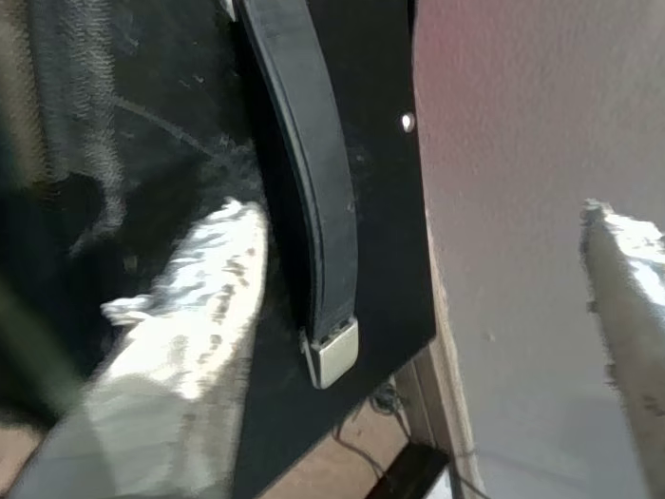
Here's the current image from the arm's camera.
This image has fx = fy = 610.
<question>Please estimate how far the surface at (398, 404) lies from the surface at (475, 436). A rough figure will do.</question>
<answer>About 9 centimetres apart.</answer>
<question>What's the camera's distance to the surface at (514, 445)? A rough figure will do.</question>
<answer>59 centimetres from the camera.</answer>
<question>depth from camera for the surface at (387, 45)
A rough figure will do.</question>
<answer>Around 26 centimetres.</answer>
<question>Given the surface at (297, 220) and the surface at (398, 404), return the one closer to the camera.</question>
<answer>Looks like the surface at (297, 220).</answer>
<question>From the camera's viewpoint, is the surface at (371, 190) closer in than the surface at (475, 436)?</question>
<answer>Yes.</answer>
